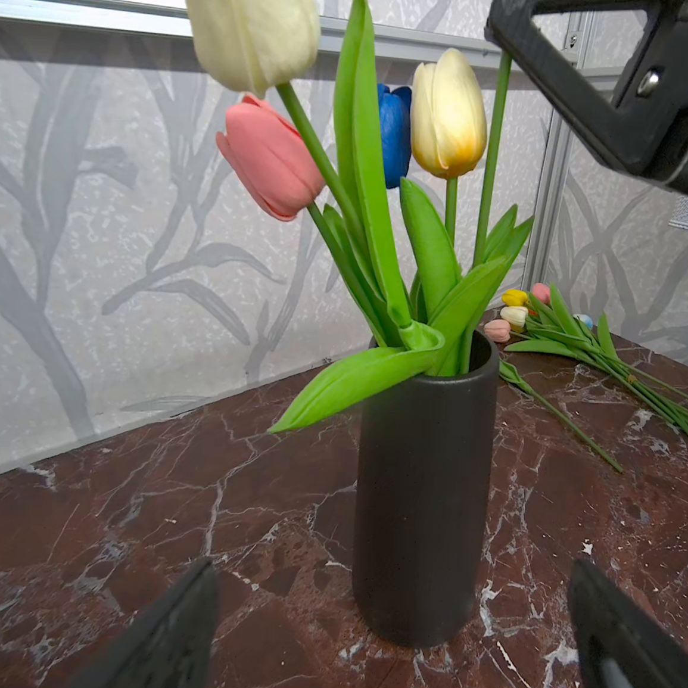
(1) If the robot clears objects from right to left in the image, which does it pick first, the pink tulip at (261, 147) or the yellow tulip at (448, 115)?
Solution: the yellow tulip
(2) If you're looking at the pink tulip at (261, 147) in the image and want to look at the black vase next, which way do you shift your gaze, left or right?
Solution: right
